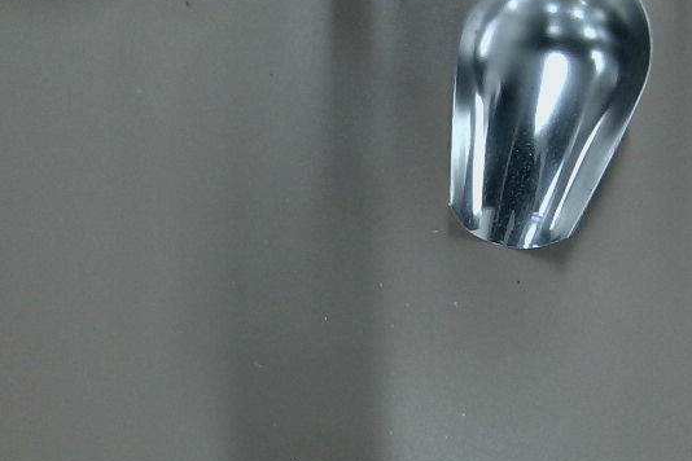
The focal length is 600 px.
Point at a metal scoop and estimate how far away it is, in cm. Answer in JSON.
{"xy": [553, 56], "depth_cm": 31.6}
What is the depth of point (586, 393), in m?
0.34
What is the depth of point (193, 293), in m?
0.35
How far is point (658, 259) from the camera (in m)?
0.34
